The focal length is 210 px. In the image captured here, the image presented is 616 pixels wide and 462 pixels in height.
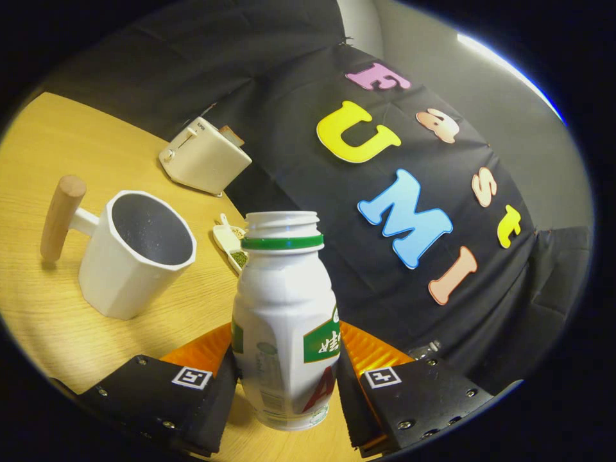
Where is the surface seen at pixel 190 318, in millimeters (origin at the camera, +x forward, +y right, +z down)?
(188, -129, 112)

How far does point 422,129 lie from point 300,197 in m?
0.600

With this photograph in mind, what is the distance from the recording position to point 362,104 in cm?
68.3

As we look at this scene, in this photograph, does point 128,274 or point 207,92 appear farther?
point 207,92

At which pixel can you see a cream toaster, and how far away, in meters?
[205, 157], 0.387 meters

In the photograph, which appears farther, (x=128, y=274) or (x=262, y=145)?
(x=262, y=145)

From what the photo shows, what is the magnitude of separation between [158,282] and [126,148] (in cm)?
44.3

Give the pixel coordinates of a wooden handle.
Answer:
(60, 218)

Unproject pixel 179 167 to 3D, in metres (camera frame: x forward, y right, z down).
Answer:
(0.369, -0.267, -0.160)

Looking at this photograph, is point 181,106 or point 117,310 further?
point 181,106

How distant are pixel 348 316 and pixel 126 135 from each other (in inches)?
38.08

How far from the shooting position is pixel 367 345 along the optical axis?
0.100 m

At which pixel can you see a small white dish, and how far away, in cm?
(231, 242), 39.7 cm

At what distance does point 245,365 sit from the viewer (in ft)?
0.281

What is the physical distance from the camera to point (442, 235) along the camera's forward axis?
26.08 inches

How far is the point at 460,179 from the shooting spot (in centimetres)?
65.1

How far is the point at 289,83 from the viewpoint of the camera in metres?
0.706

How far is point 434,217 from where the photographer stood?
2.179 feet

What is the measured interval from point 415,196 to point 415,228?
13.2 centimetres

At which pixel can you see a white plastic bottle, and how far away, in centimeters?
[285,308], 8.2 centimeters

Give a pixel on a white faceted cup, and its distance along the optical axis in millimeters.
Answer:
(131, 269), 91 millimeters

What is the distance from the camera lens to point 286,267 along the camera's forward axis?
8.8 cm
